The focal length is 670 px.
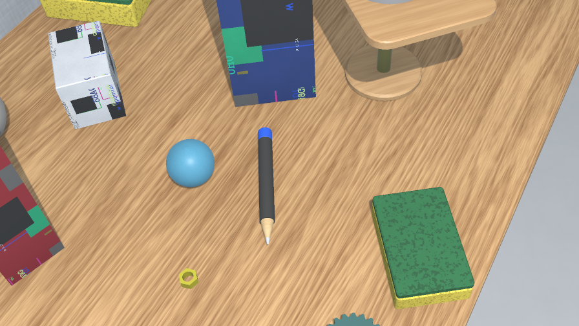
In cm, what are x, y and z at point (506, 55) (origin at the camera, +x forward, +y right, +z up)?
(63.8, 20.6, 10.2)

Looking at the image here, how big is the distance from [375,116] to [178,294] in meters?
0.23

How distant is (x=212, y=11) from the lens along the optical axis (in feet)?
2.30

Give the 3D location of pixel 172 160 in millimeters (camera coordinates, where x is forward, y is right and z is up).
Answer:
(540, -94, 2)

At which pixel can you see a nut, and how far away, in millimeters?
[186, 274], 511 millimeters

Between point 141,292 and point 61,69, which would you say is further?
point 61,69

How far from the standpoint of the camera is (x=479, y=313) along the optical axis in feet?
4.35

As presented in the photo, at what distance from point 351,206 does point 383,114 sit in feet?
0.34

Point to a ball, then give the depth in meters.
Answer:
(190, 163), 0.536 meters

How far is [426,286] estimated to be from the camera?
471 mm

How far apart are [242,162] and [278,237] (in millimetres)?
82

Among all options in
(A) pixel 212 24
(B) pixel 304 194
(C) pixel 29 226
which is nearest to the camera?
(C) pixel 29 226

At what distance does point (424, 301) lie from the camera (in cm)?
48.1

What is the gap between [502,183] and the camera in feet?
1.80

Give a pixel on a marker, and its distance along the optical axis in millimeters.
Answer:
(265,182), 549 millimeters

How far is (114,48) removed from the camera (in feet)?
2.21

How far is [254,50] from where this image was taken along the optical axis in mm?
564

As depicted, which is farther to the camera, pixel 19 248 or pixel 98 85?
pixel 98 85

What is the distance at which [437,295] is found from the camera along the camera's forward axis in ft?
1.56

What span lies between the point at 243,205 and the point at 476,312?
914 millimetres

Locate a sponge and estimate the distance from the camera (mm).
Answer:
[421,248], 490 mm
